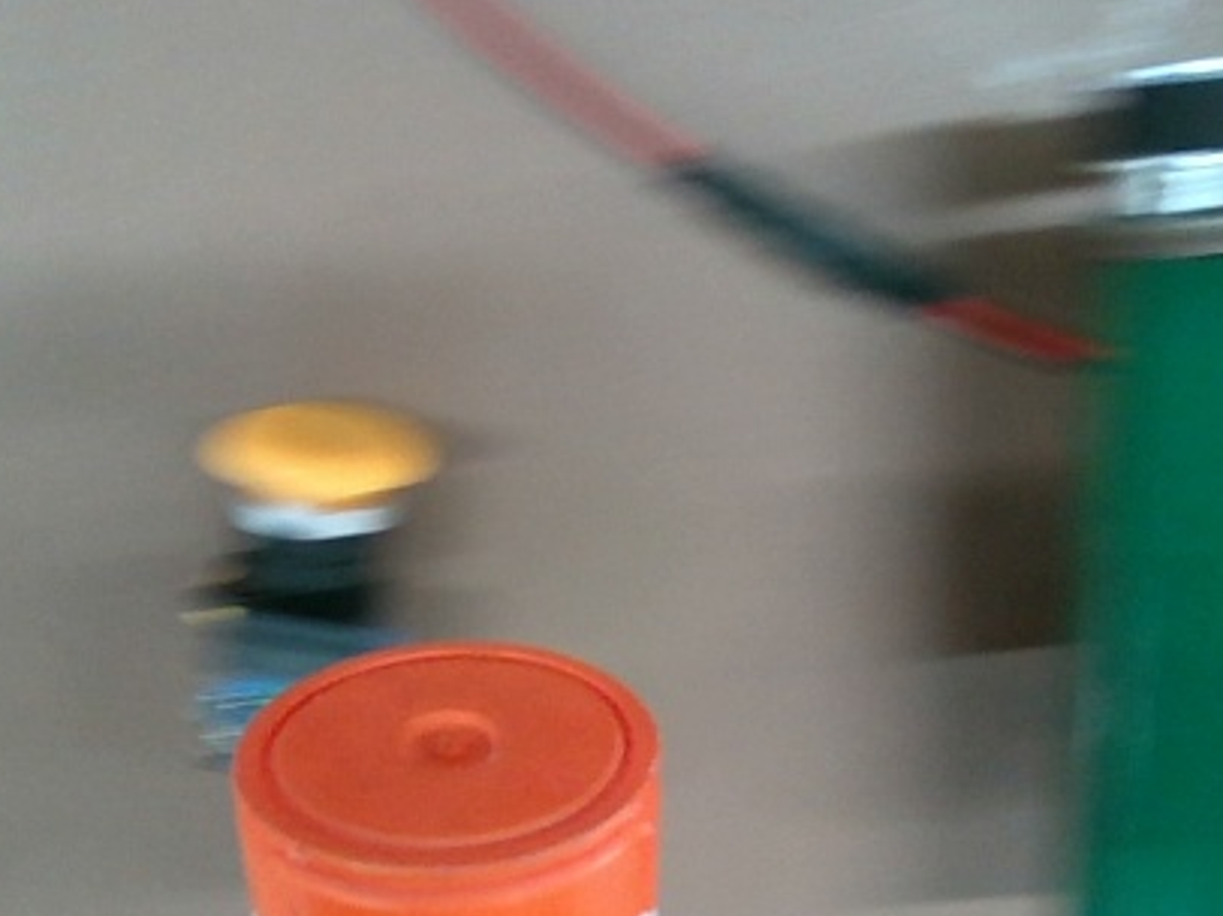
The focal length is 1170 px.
depth relative to the camera, the orange cylinder vs the yellow button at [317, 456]: farther or closer?
a. farther
b. closer
b.
If the yellow button were slid to the orange cylinder, which way would it move in the image, down or up?
a. up
b. down
b.
